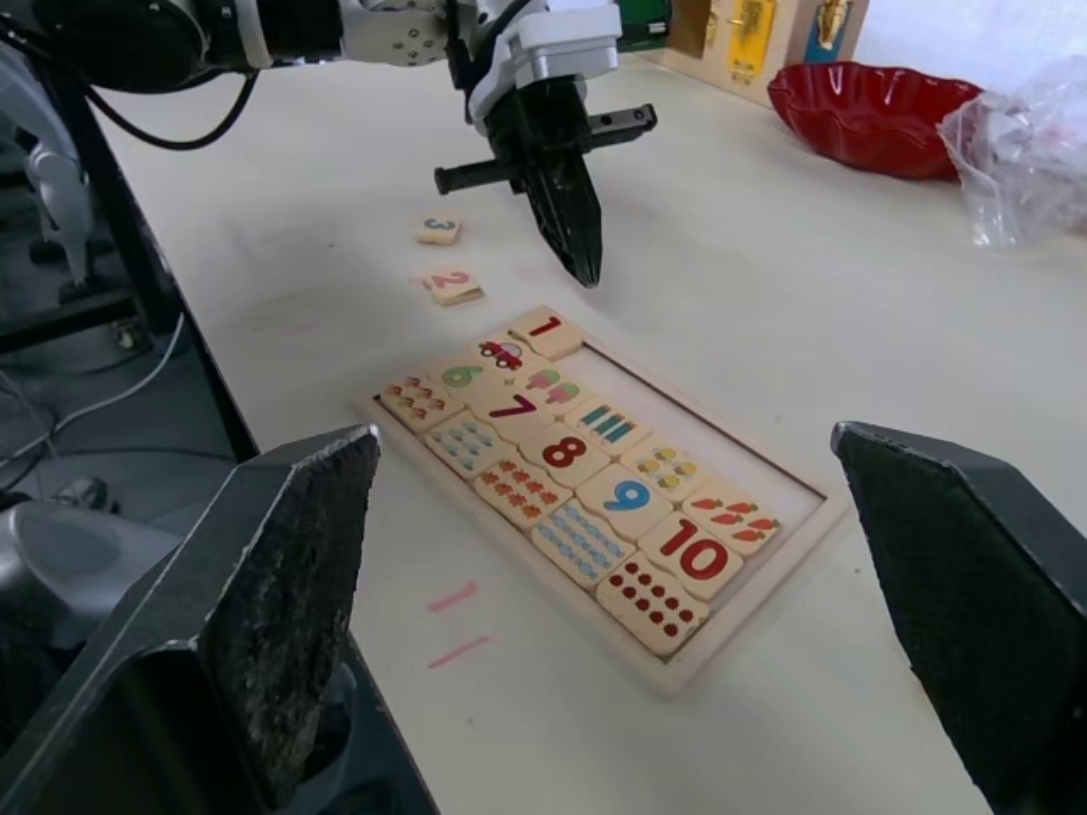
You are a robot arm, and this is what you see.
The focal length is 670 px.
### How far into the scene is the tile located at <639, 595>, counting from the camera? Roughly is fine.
10 inches

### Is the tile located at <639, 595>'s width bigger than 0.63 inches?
yes

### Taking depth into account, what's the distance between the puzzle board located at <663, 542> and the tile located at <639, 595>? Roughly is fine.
1 inch

